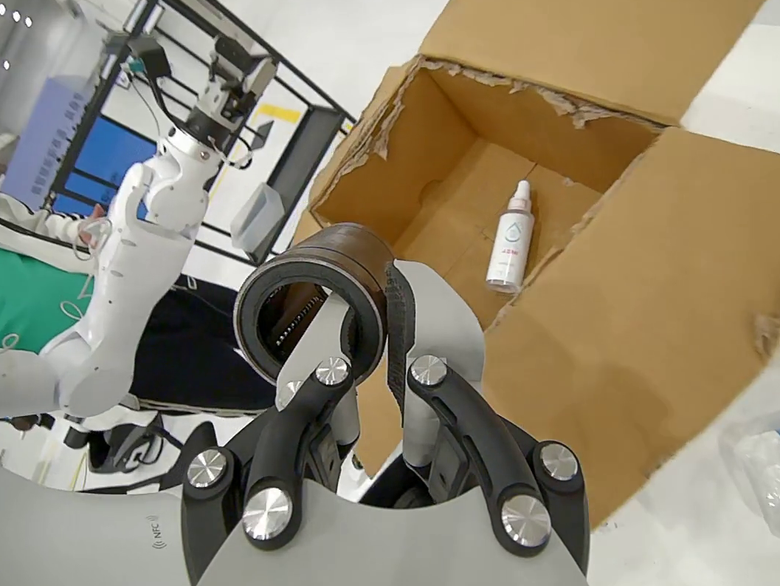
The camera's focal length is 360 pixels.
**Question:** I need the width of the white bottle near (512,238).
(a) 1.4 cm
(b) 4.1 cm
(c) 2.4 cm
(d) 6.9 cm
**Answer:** (b)

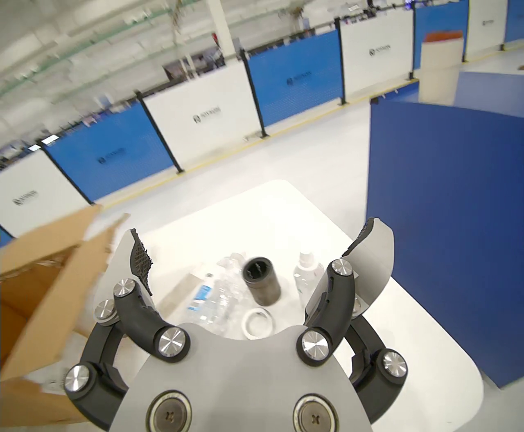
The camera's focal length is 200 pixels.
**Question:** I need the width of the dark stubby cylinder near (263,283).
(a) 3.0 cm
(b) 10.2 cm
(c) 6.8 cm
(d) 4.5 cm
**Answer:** (d)

